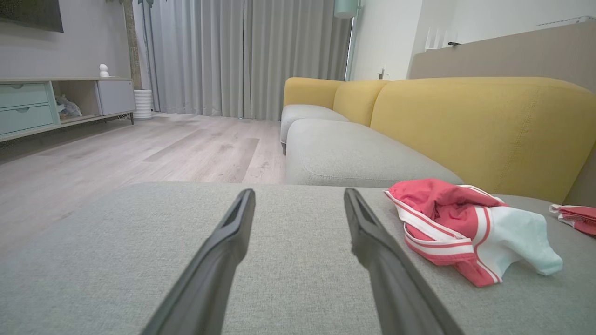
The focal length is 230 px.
Which is closer to where the photo was taken from, pixel (431, 27) or the garment at (460, 223)?
A) pixel (431, 27) B) the garment at (460, 223)
B) the garment at (460, 223)
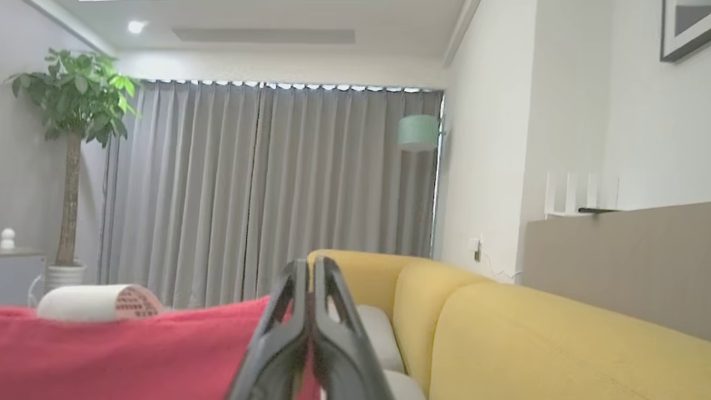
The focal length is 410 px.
Which is closer to where the photo was taken from, the yellow sofa at (565, 372) or the potted plant at (74, 96)?
A) the yellow sofa B) the potted plant
A) the yellow sofa
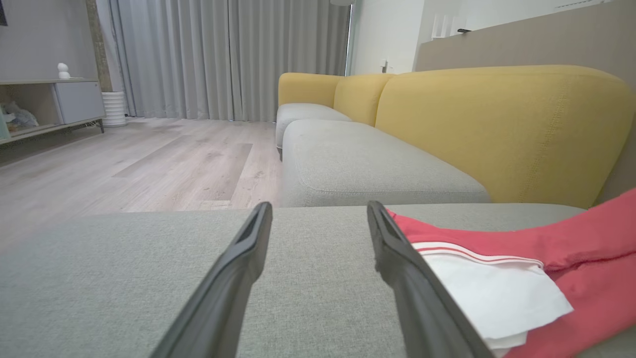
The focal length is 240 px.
Which is closer to where the photo was taken from, the garment at (571, 243) or the grey seat cushions at (368, 169)?
A) the garment B) the grey seat cushions
A) the garment
